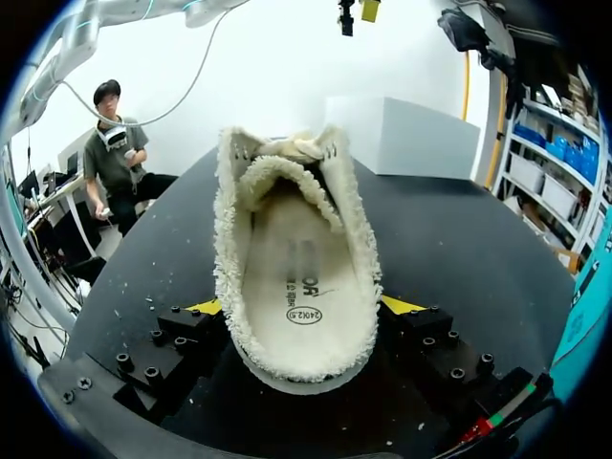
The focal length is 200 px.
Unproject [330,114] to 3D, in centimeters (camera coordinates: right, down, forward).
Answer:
(6.9, -34.0, 53.6)

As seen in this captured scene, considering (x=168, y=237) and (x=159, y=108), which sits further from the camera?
(x=159, y=108)

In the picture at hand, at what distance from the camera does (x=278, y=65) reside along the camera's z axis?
107.8 centimetres

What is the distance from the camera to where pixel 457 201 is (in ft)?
0.879

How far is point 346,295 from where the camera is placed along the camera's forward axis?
0.101m

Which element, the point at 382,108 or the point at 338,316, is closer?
the point at 338,316

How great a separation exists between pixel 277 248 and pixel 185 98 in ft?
5.357

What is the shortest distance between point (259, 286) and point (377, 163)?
0.996ft

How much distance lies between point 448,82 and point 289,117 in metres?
1.473

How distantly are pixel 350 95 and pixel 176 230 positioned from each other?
153.2 centimetres

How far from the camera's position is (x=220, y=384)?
7.7cm

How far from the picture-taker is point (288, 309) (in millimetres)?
97

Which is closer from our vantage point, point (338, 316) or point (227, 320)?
point (227, 320)

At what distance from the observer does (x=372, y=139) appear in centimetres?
32.7

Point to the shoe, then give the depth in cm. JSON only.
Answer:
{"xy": [301, 240], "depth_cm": 14.2}

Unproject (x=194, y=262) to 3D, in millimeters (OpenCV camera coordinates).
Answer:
(-98, 30, 154)

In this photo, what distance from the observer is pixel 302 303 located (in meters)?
0.101

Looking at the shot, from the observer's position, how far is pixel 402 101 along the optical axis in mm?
263

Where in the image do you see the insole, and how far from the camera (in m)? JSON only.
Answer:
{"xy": [301, 281], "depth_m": 0.114}
